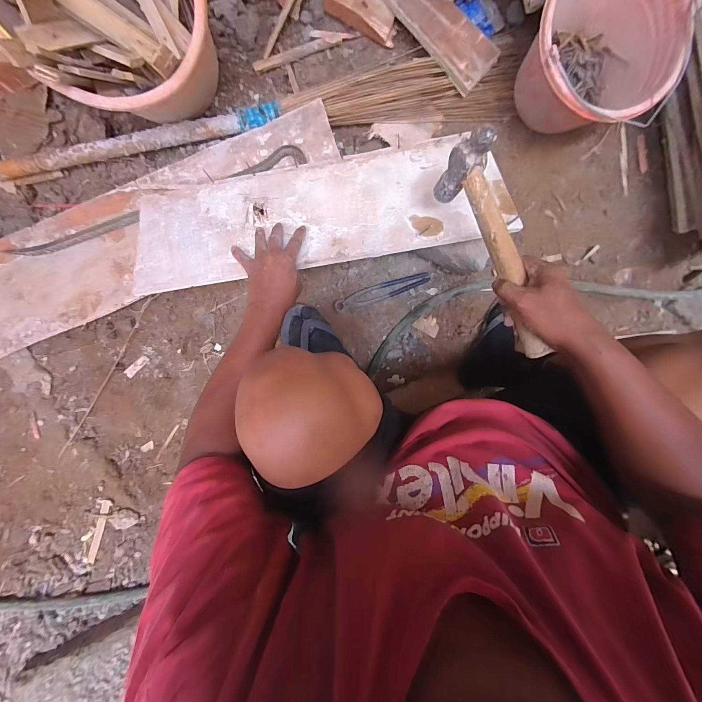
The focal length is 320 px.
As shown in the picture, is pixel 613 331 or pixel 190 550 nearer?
pixel 190 550

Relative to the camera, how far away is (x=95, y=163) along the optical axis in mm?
667

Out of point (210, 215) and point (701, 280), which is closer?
point (210, 215)

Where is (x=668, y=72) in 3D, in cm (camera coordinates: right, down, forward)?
(54.2, -47.5, 54.1)

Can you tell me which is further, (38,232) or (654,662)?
(38,232)

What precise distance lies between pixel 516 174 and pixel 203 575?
856 mm

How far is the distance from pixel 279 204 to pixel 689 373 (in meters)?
0.624

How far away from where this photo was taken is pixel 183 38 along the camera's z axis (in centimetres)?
48.2

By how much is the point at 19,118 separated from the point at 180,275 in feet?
1.725

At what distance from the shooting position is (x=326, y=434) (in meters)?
0.282

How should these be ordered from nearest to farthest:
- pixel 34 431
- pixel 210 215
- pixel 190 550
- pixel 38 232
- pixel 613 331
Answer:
pixel 190 550
pixel 210 215
pixel 38 232
pixel 34 431
pixel 613 331

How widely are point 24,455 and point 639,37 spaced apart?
150.4 cm

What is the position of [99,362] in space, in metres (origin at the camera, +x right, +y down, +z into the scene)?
(-0.559, 0.026, 0.705)

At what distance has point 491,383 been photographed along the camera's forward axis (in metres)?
0.771

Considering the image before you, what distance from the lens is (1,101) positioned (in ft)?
2.020

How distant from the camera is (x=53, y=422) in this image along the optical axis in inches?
28.31

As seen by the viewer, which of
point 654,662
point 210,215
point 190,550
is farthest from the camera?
point 210,215

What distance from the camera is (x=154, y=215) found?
574 mm

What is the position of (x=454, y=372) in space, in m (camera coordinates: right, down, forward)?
(0.259, 0.055, 0.792)

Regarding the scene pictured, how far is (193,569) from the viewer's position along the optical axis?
0.239 m

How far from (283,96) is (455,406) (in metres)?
0.708

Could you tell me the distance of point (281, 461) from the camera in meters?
0.276

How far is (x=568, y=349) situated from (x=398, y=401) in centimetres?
47.8
